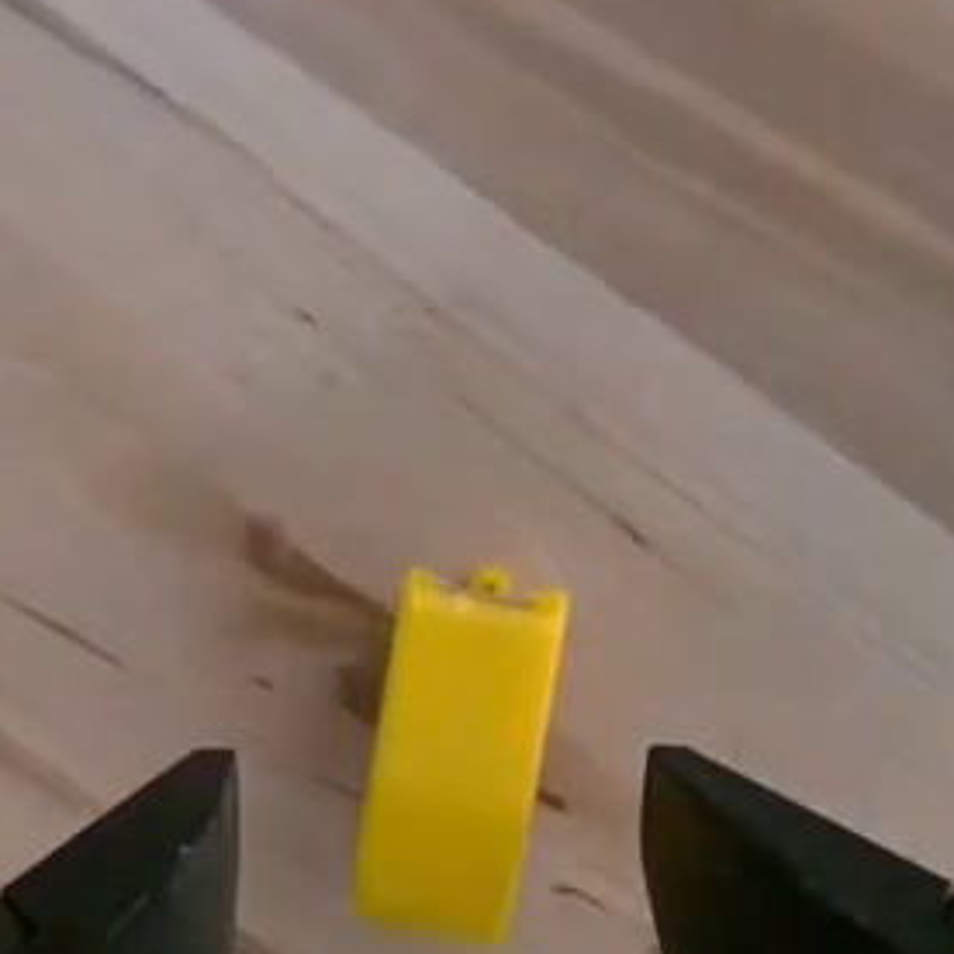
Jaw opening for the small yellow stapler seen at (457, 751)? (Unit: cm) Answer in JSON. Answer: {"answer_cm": 2}
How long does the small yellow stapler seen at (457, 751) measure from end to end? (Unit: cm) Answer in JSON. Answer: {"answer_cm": 4}
